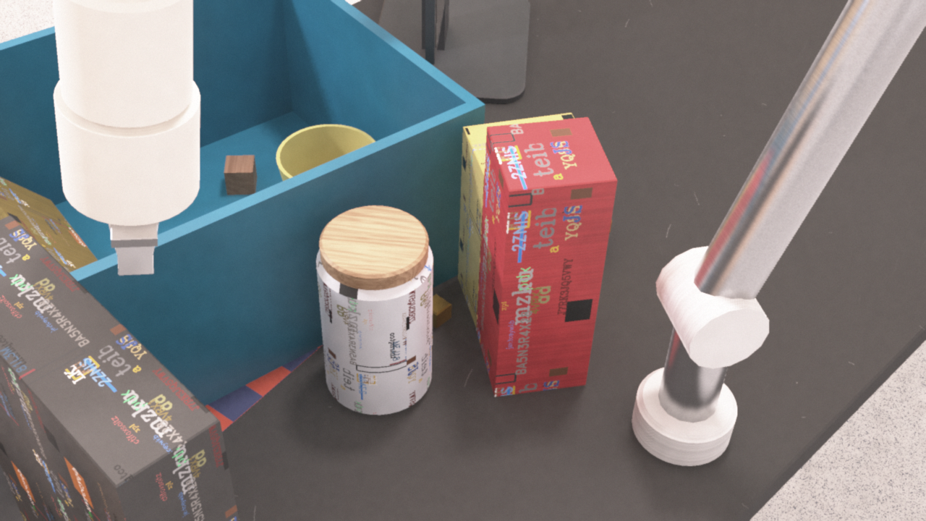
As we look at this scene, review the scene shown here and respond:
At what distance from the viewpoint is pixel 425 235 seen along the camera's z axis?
77.7 centimetres

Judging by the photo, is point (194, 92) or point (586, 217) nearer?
point (194, 92)

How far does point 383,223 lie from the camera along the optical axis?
0.784 m

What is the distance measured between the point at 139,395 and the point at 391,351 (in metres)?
0.297

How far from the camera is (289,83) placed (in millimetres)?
1107

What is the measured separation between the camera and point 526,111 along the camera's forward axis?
114.5cm

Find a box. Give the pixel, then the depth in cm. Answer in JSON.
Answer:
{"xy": [542, 252], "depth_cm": 76.5}

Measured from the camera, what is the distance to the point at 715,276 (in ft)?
2.357

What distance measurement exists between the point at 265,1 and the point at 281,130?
13.3cm

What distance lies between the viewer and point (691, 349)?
0.729 meters

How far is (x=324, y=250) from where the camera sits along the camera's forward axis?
76.2 cm

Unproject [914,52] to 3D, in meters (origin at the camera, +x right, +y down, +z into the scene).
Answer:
(0.510, -0.235, 1.251)

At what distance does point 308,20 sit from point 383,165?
0.259m

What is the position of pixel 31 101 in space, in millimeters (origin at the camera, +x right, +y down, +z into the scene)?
(-366, -135, 938)

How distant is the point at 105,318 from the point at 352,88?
0.496 metres

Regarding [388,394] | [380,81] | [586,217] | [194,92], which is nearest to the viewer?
[194,92]

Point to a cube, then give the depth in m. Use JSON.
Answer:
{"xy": [440, 311], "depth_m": 0.905}

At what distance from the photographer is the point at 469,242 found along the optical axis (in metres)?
0.891

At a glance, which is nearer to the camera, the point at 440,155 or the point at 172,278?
the point at 172,278
